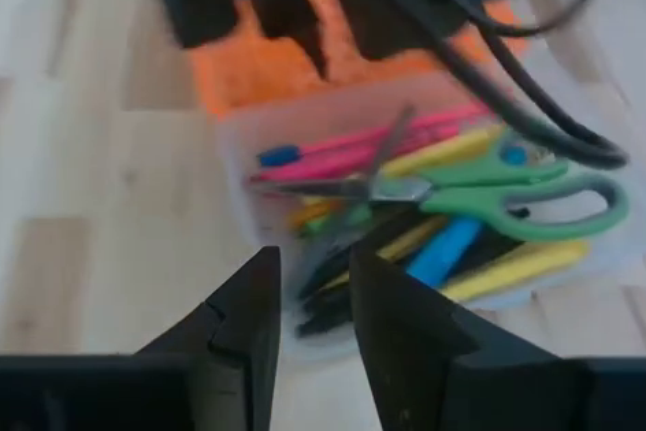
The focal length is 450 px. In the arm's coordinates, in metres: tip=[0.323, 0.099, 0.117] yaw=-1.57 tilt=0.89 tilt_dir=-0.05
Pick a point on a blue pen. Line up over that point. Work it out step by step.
Blue pen: at (438, 257)
Where the gripper would land: (277, 360)
Error right in the picture ≈ 0.083 m
Error up in the picture ≈ 0.049 m
Picture right, in the arm's axes = (cos(yaw), sin(yaw)) = (cos(-1.57), sin(-1.57)) = (0.001, -1.000)
Picture up, in the arm's axes = (-sin(yaw), cos(yaw)) = (1.000, 0.001)
Move = error right × picture right + error up × picture up = 0.083 × (0.001, -1.000) + 0.049 × (1.000, 0.001) = (0.049, -0.083) m
New position = tip + move = (0.323, 0.099) + (0.049, -0.083) = (0.372, 0.016) m
Distance to move = √(0.049² + (-0.083)²) = 0.096 m
Lined up before the move (within 0.02 m)? 0.096 ≥ 0.02, so no
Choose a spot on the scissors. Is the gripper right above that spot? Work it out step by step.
Scissors: at (474, 189)
Where the gripper would land: (277, 360)
Error right in the picture ≈ 0.107 m
Error up in the picture ≈ 0.087 m
Picture right, in the arm's axes = (cos(yaw), sin(yaw)) = (cos(-1.57), sin(-1.57)) = (0.001, -1.000)
Picture up, in the arm's axes = (-sin(yaw), cos(yaw)) = (1.000, 0.001)
Move = error right × picture right + error up × picture up = 0.107 × (0.001, -1.000) + 0.087 × (1.000, 0.001) = (0.087, -0.107) m
New position = tip + move = (0.323, 0.099) + (0.087, -0.107) = (0.410, -0.008) m
Distance to move = √(0.087² + (-0.107)²) = 0.138 m
Lined up (within 0.02 m)? 0.138 ≥ 0.02, so no
